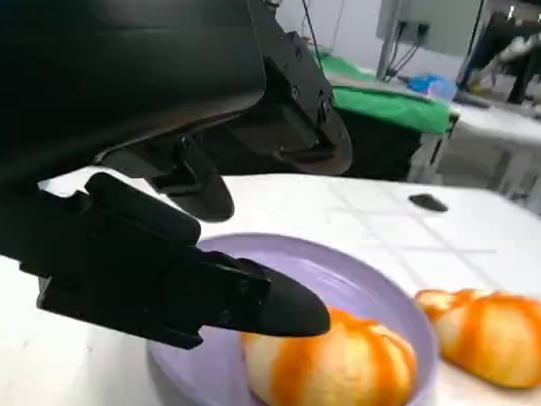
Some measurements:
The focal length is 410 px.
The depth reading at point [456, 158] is 329 centimetres.
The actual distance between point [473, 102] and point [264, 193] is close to 121 centimetres.
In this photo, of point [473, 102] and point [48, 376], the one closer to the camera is point [48, 376].
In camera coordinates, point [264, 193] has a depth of 52 centimetres.
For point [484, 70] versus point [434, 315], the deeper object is point [484, 70].
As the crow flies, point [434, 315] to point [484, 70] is 222 centimetres.
